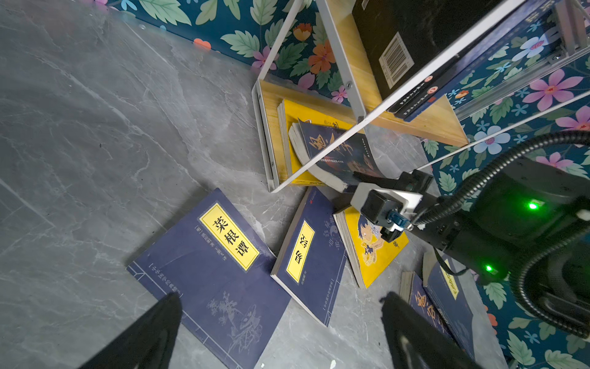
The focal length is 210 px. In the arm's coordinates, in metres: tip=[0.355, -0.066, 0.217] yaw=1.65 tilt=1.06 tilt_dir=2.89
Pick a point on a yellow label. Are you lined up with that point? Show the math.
Yellow label: at (216, 219)
Spot straight below the gripper: (197, 308)
Offset right in the image ~ 0.003 m
Offset up in the image ~ 0.096 m
Image right, in the arm's axes = (cos(yaw), sin(yaw)) = (cos(1.65), sin(1.65)) = (-0.079, 0.997)
Image up, in the arm's axes = (-sin(yaw), cos(yaw)) = (-0.997, -0.079)
Move = offset right * image right + offset up * image up = 0.003 * (-0.079, 0.997) + 0.096 * (-0.997, -0.079) = (-0.096, -0.005) m
Target = tip + move = (0.355, -0.066) + (-0.096, -0.005) = (0.259, -0.071) m
Length of the move = sqrt((-0.096)**2 + (-0.005)**2) = 0.096 m
Lined up (within 0.02 m)? 0.096 >= 0.02, so no
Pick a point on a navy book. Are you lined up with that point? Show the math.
Navy book: at (210, 260)
Spot straight below the gripper: (197, 308)
Offset right in the image ~ 0.004 m
Offset up in the image ~ 0.049 m
Image right, in the arm's axes = (cos(yaw), sin(yaw)) = (cos(1.65), sin(1.65)) = (-0.079, 0.997)
Image up, in the arm's axes = (-sin(yaw), cos(yaw)) = (-0.997, -0.079)
Move = offset right * image right + offset up * image up = 0.004 * (-0.079, 0.997) + 0.049 * (-0.997, -0.079) = (-0.049, 0.000) m
Target = tip + move = (0.355, -0.066) + (-0.049, 0.000) = (0.306, -0.066) m
Length of the move = sqrt((-0.049)**2 + 0.000**2) = 0.049 m
Lined up (within 0.02 m)? 0.049 >= 0.02, so no
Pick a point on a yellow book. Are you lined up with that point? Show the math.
Yellow book: at (371, 252)
Spot straight below the gripper: (197, 308)
Offset right in the image ~ 0.319 m
Offset up in the image ~ 0.089 m
Image right, in the arm's axes = (cos(yaw), sin(yaw)) = (cos(1.65), sin(1.65)) = (-0.079, 0.997)
Image up, in the arm's axes = (-sin(yaw), cos(yaw)) = (-0.997, -0.079)
Move = offset right * image right + offset up * image up = 0.319 * (-0.079, 0.997) + 0.089 * (-0.997, -0.079) = (-0.114, 0.311) m
Target = tip + move = (0.355, -0.066) + (-0.114, 0.311) = (0.241, 0.245) m
Length of the move = sqrt((-0.114)**2 + 0.311**2) = 0.331 m
Lined up (within 0.02 m)? 0.331 >= 0.02, so no
